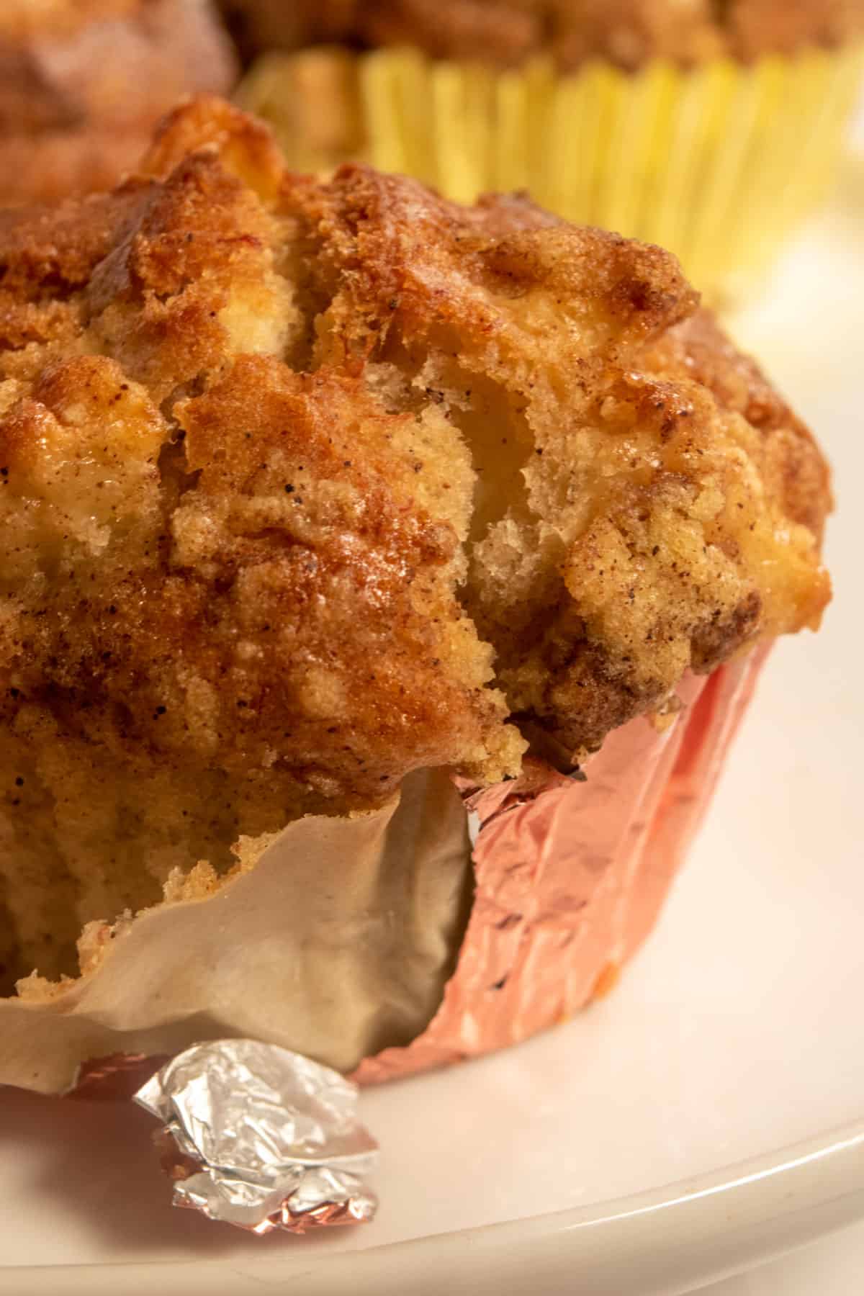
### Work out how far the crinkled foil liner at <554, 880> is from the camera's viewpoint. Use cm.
15.6 centimeters

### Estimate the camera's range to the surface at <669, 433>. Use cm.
14.2 centimeters

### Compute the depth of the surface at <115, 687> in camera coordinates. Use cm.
13.6 centimeters

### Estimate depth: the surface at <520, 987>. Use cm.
16.0 centimeters

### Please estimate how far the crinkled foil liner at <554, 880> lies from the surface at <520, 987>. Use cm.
1.0 centimeters

